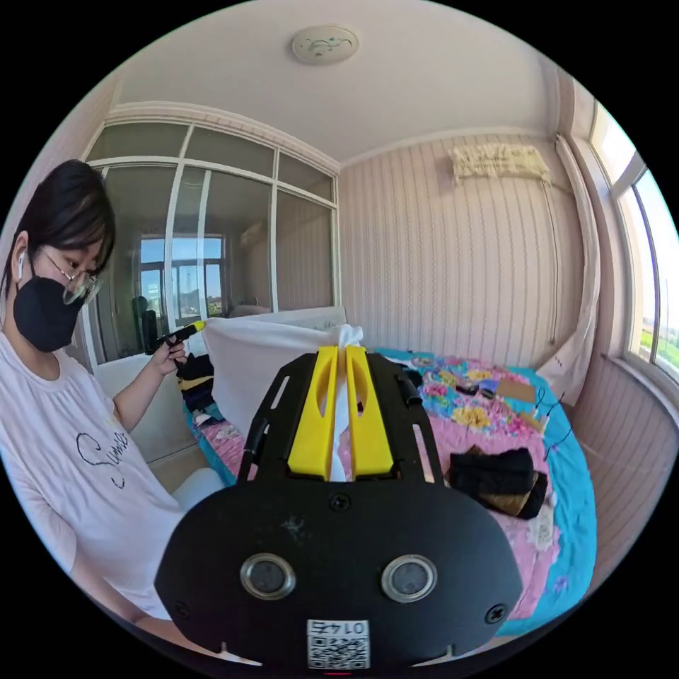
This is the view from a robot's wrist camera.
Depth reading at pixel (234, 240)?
About 4.3 ft
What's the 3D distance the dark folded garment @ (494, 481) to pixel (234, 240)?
About 6.7 ft
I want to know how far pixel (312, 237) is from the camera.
About 6.5 ft
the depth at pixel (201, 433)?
About 2.6 ft
